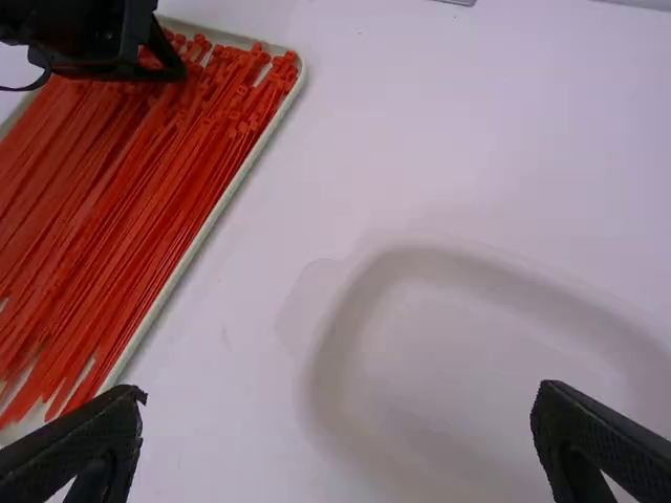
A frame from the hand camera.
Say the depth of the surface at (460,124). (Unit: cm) about 32.2 cm
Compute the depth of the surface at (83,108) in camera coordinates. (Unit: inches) about 15.1 in
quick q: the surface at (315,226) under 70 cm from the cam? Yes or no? yes
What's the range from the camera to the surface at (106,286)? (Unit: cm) about 30.5 cm
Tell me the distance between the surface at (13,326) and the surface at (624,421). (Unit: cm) about 38.0 cm
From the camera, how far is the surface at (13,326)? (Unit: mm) about 309 mm
